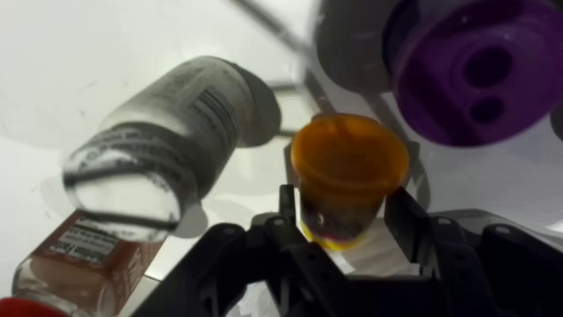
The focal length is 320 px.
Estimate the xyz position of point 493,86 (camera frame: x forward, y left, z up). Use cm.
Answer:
(9.0, -5.8, 2.1)

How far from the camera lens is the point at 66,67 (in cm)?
17.6

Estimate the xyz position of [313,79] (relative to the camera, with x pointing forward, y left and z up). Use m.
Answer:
(0.156, -0.015, 0.039)

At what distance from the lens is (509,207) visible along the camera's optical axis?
177mm

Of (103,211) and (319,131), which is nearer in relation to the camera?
(103,211)

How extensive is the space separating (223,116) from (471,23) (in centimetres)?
8.6

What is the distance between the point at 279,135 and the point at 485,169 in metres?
0.109

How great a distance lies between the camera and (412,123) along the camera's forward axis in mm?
103

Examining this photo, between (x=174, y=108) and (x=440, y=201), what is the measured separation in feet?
0.498

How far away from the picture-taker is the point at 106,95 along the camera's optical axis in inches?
7.15

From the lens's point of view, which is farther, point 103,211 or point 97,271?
point 97,271

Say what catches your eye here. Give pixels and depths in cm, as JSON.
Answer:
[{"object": "white table", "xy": [65, 66], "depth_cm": 17.6}, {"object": "purple pot", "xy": [466, 92], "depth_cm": 9.2}, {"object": "brown bottle", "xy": [93, 261], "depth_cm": 15.5}, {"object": "white bottle", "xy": [173, 137], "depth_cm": 10.1}]

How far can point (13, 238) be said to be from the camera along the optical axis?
28.1cm

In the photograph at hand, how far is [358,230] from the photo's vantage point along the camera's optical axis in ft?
0.499

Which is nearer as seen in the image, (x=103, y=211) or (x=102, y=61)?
(x=103, y=211)

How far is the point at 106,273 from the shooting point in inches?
6.06

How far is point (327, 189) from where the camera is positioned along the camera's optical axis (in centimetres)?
13.6

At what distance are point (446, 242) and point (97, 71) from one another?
184 millimetres
